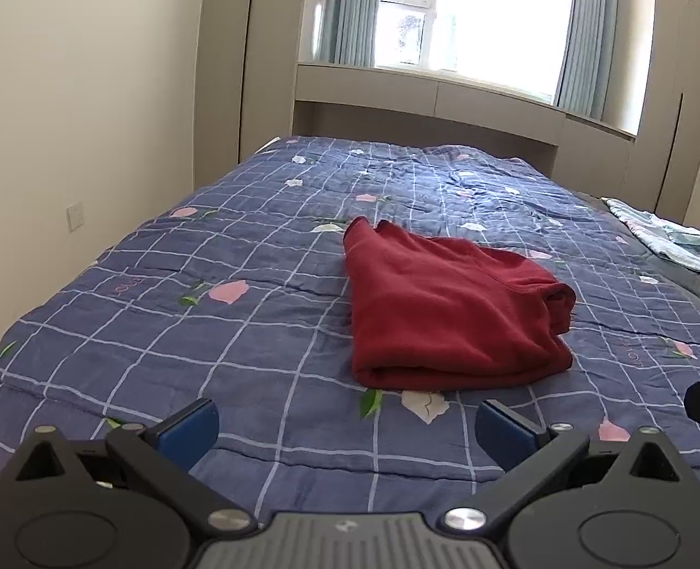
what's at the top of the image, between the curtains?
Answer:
a window
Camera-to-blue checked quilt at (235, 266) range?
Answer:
473 mm
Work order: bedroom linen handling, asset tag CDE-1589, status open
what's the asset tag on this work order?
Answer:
CDE-1589
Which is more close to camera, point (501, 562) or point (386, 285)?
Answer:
point (501, 562)
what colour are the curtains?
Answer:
grey-blue
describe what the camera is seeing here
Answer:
A folded red garment or cloth lies on a bed with a blue checked floral quilt, with a bright curtained window behind and gripper jaws in the foreground.
